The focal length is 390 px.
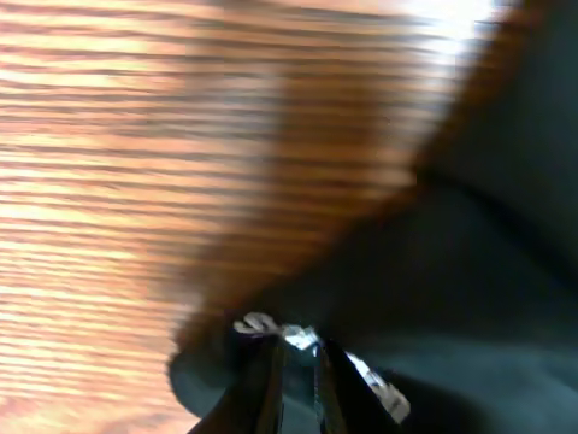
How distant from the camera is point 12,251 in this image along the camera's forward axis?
102 millimetres

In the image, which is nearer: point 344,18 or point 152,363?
point 344,18

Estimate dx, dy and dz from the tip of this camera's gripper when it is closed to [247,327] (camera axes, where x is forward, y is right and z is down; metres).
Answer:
(0.003, -0.013, -0.007)

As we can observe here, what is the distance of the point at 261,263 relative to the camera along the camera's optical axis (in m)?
0.093

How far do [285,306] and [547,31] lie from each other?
0.251 ft

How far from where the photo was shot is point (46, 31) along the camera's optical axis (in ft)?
0.268

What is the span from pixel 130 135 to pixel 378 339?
0.240 feet

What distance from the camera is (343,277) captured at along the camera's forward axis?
89 mm

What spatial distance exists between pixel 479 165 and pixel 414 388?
0.196 feet

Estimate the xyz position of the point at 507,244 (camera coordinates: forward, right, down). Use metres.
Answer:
(0.080, 0.046, 0.006)

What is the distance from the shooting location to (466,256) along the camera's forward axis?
3.23 inches

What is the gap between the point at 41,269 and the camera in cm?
10.3

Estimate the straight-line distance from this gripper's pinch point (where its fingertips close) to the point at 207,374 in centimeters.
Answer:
2.9

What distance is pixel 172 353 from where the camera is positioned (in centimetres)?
10.7

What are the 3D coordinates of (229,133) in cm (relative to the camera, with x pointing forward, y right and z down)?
(8.4, -1.3, -1.8)

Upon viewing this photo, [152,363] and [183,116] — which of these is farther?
[152,363]

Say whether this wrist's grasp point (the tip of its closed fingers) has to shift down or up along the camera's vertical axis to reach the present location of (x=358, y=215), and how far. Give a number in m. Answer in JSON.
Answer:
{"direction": "up", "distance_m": 0.034}

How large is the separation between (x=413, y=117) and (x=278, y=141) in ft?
0.091

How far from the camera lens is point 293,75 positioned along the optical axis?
0.078m

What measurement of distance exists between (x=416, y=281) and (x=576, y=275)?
3.3 centimetres

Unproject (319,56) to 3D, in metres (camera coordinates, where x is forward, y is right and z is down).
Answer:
(0.076, 0.006, -0.031)

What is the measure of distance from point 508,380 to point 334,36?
8.9 centimetres

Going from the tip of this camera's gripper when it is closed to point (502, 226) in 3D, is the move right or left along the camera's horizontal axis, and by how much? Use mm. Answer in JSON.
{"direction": "right", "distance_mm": 42}

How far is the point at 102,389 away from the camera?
0.115 metres

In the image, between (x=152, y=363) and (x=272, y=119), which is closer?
(x=272, y=119)
